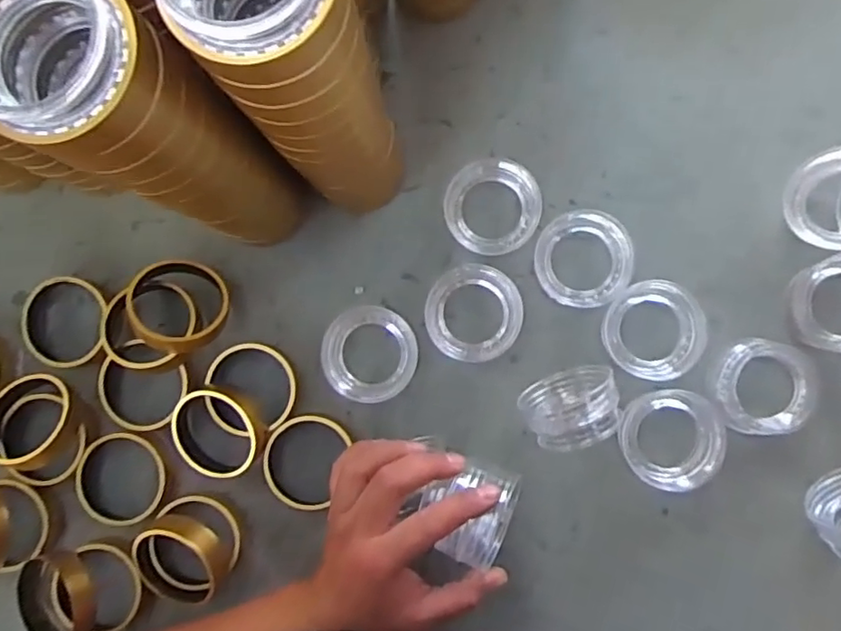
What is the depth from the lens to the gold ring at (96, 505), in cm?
46.9
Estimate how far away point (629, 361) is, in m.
0.423
